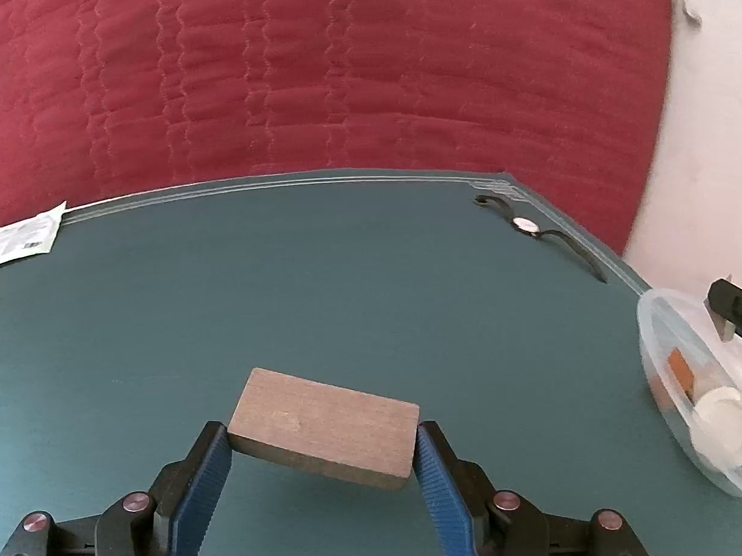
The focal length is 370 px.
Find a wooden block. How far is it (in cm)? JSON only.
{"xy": [317, 428], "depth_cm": 11.5}
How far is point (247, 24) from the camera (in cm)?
31.3
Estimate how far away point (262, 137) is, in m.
0.41
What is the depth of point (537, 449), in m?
0.17
